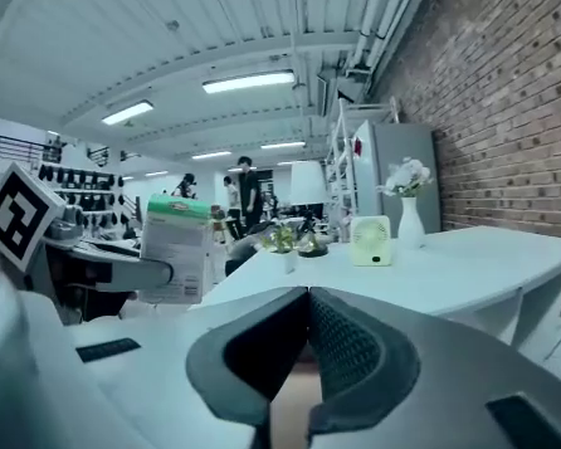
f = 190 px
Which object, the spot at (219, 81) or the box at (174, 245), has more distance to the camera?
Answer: the spot at (219, 81)
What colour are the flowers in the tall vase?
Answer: White
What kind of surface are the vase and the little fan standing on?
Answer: A white tabletop
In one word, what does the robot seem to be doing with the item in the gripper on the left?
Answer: Holding
